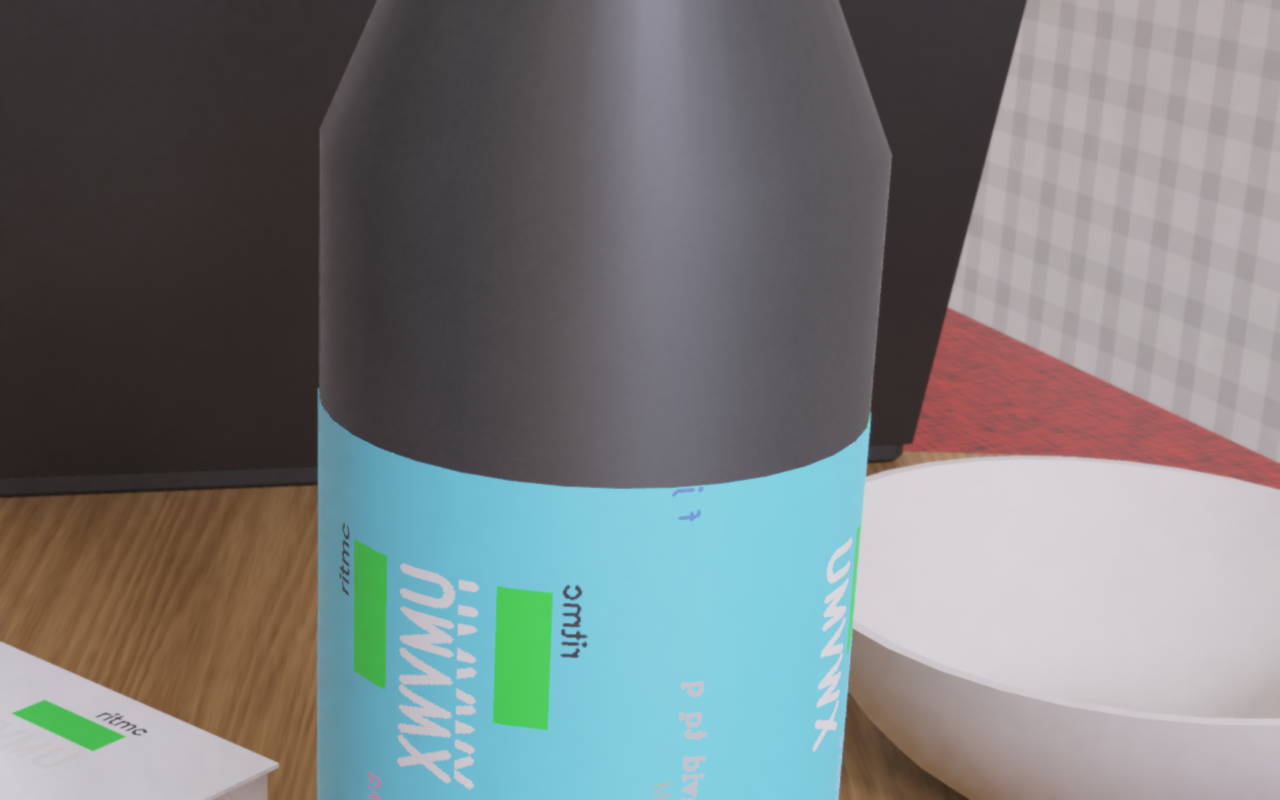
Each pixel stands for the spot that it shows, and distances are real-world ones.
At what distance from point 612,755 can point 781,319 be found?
0.196ft

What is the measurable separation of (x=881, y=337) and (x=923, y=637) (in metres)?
0.17

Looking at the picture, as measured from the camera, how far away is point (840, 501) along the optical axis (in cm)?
28.3

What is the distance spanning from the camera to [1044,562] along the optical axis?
22.74 inches

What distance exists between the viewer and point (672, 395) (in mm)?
260

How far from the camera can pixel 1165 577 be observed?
0.57m

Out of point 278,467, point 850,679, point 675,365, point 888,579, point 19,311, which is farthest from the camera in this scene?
point 278,467

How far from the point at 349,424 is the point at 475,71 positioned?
50 mm

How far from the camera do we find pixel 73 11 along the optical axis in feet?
1.87

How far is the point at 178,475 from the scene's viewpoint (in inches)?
26.52

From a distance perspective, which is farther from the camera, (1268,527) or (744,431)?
(1268,527)

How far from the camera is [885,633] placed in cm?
54.6

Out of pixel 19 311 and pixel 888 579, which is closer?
pixel 888 579

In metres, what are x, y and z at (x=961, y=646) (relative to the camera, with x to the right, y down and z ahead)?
(0.084, 0.064, 0.560)

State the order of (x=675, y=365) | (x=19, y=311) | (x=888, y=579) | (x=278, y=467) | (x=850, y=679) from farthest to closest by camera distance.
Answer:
(x=278, y=467) > (x=19, y=311) > (x=888, y=579) > (x=850, y=679) > (x=675, y=365)

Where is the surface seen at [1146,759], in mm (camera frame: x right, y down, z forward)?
(103, 73, 438)

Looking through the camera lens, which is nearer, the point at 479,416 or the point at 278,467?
the point at 479,416

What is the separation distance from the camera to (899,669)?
18.05 inches

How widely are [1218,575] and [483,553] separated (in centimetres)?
34.8

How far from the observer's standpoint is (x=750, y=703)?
0.28 metres

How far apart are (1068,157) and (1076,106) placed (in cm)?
2.6

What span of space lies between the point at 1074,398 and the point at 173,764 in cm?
45.0

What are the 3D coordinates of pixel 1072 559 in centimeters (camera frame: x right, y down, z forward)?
(11.6, 4.3, 57.9)
